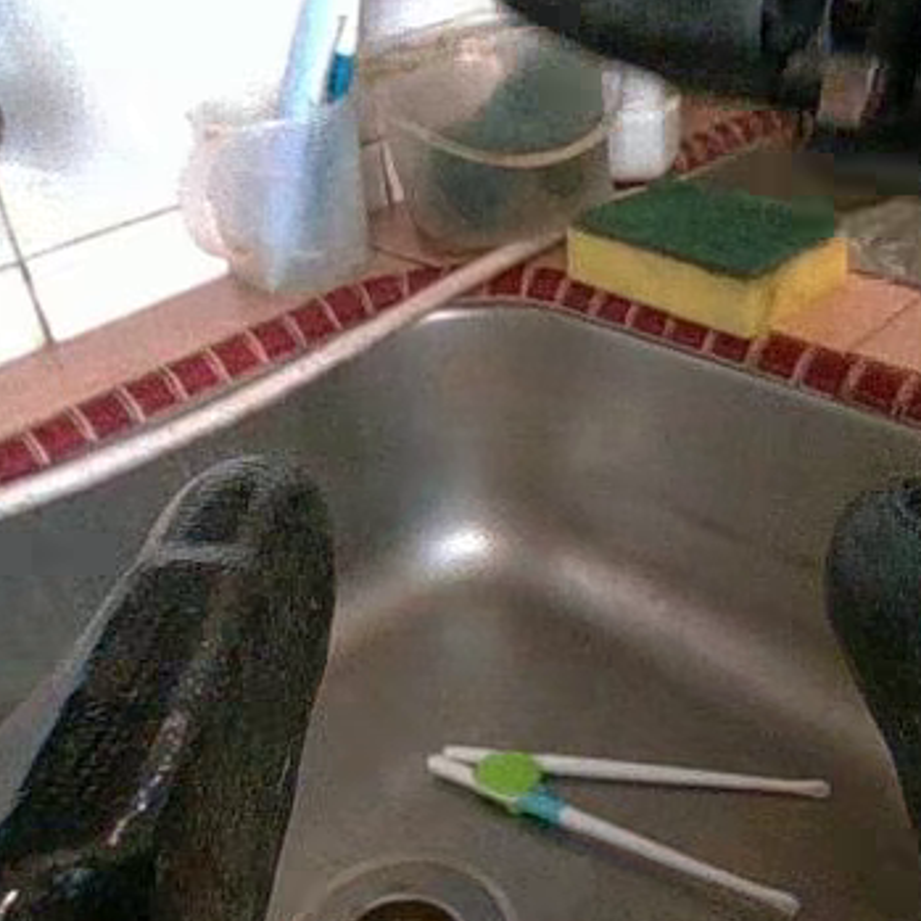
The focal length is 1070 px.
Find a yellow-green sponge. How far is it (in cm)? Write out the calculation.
Location: (727, 262)
Edge pixels: (568, 237), (842, 278)
Size in the image = sqrt((842 - 568)^2 + (278 - 237)^2) = 277 px
Real size ≈ 11.4 cm
Distance = focal length * real size / size in the image = 1070 * 11.4 / 277 = 44.0 cm
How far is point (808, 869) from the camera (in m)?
0.399
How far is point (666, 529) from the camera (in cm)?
47.2
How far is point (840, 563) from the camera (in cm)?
10.5
